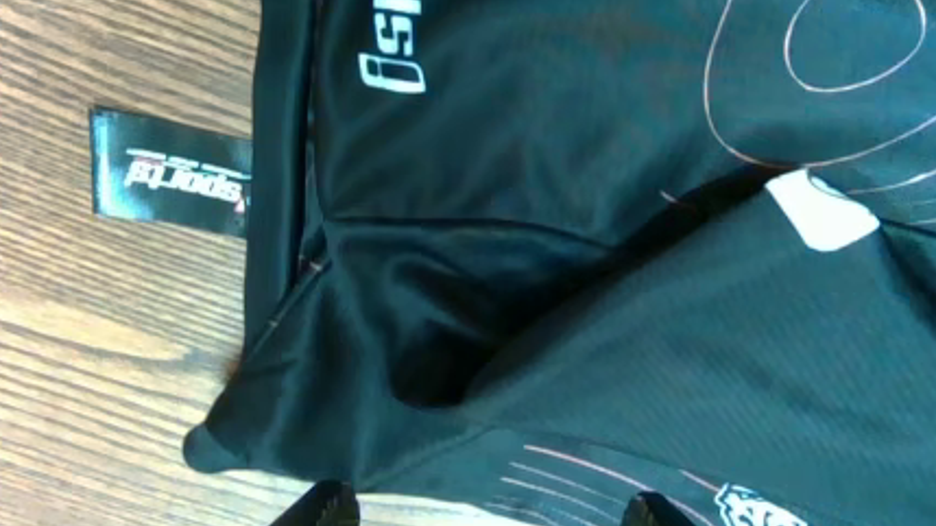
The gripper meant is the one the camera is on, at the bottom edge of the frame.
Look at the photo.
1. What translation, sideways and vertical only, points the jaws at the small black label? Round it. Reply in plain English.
Getting the TCP in line with the small black label takes 0.09 m to the left and 0.01 m up.
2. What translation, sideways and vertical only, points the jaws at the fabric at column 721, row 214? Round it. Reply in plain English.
Getting the TCP in line with the fabric at column 721, row 214 takes 0.05 m to the right and 0.01 m up.
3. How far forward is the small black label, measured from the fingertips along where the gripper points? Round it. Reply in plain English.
Depth-wise, along the approach, the small black label lies in front of the fingers by 0.11 m.
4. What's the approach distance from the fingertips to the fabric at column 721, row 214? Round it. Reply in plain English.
The fingertips would draw level with the fabric at column 721, row 214 after a forward move of 0.08 m.
